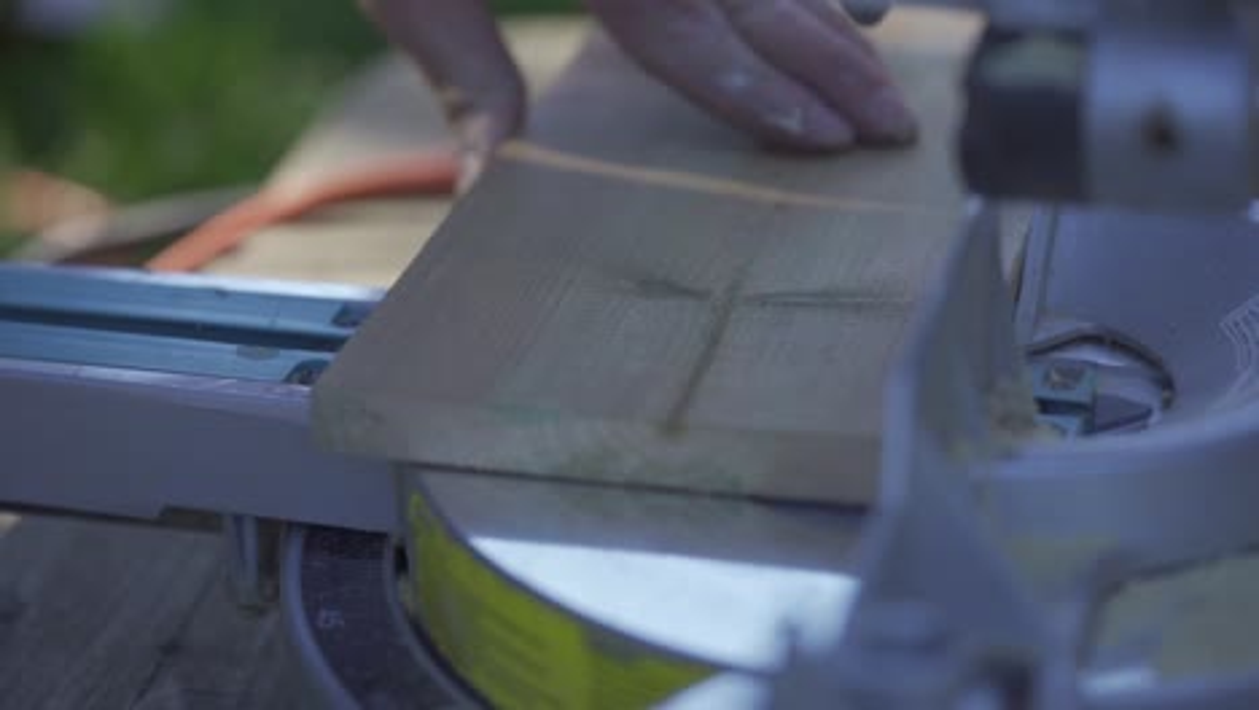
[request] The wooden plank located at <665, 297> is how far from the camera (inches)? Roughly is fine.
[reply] 30 in
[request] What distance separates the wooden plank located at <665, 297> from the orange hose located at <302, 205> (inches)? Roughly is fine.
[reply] 13 in
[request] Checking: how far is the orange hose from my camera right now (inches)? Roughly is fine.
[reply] 42 in
